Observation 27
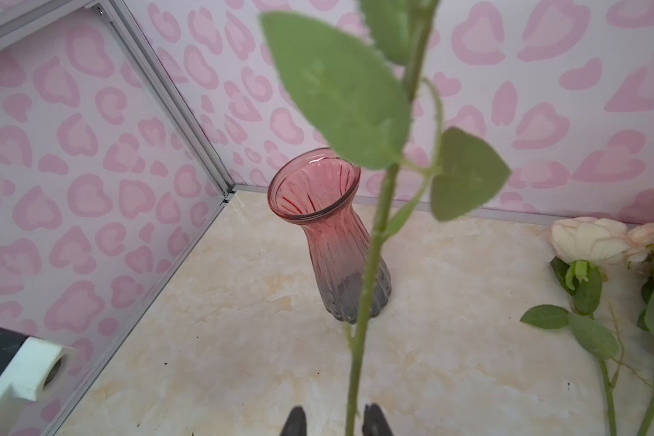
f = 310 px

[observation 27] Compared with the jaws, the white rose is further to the right in the image.
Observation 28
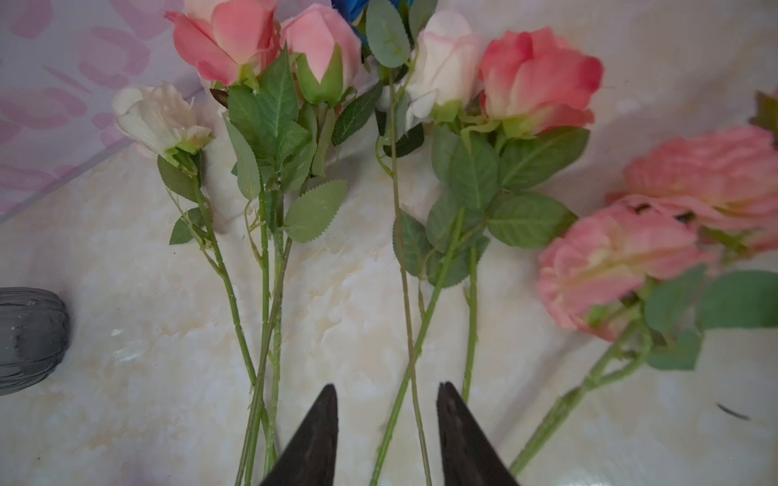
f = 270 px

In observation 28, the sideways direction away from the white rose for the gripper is right.
